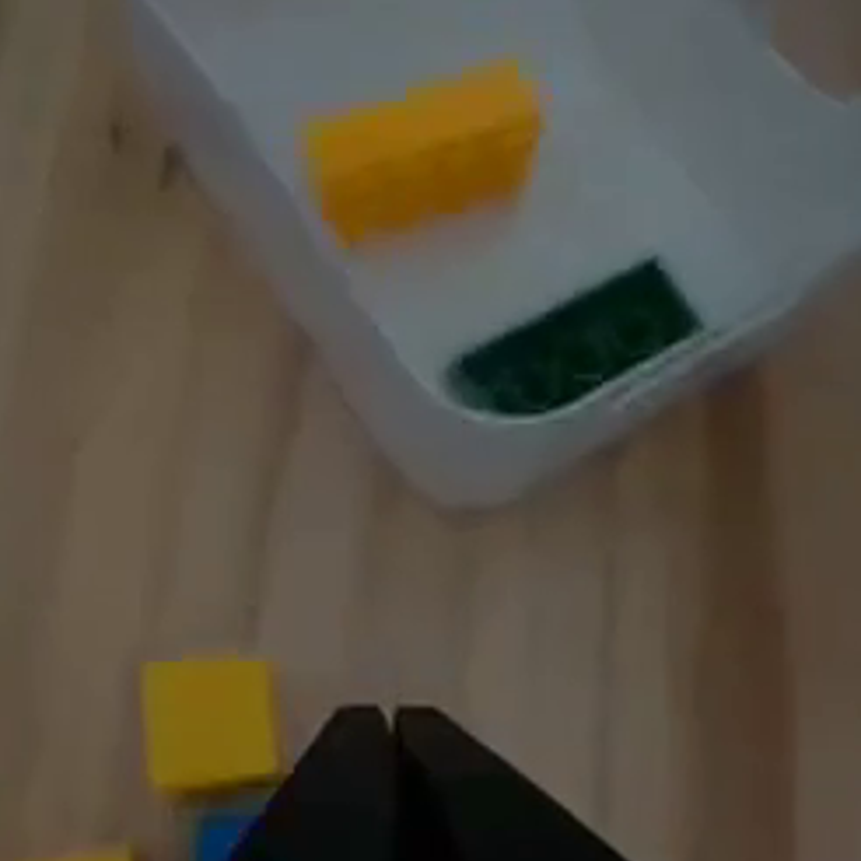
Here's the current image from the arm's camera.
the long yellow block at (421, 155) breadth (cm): 3
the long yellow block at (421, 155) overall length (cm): 6
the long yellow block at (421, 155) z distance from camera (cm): 30
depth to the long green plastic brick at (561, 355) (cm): 29
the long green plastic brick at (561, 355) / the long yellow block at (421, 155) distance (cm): 7
